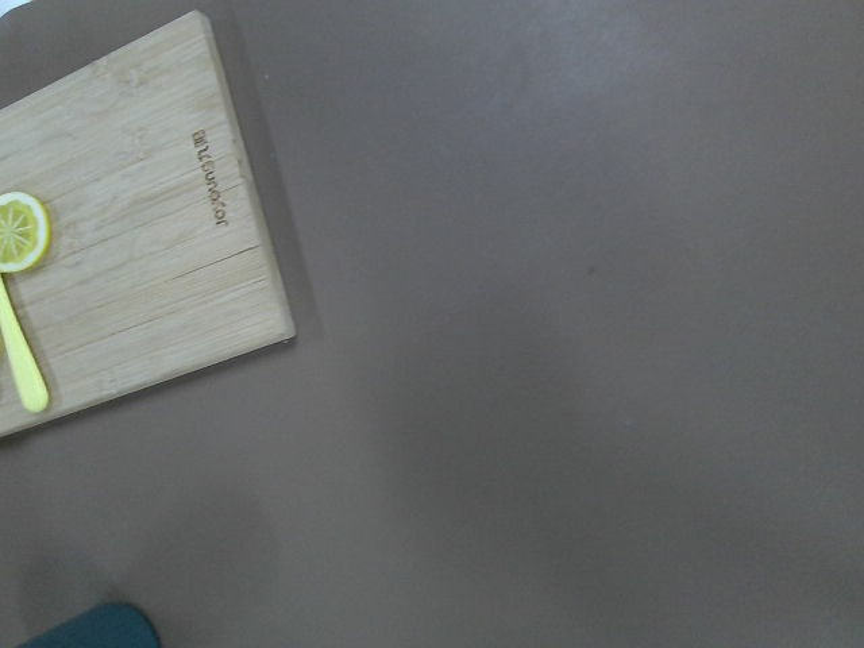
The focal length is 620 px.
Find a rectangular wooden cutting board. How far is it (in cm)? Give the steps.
Position in the image: (154, 286)
Edge pixels: (62, 78), (149, 385)
Size in pixels = sqrt((149 - 62)^2 + (385 - 78)^2) = 319 px
Real size ≈ 24.0 cm
Depth = focal length * real size / size in pixels = 620 * 24.0 / 319 = 46.6 cm
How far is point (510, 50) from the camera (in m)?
0.398
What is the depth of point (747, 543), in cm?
35.8
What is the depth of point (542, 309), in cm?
39.0
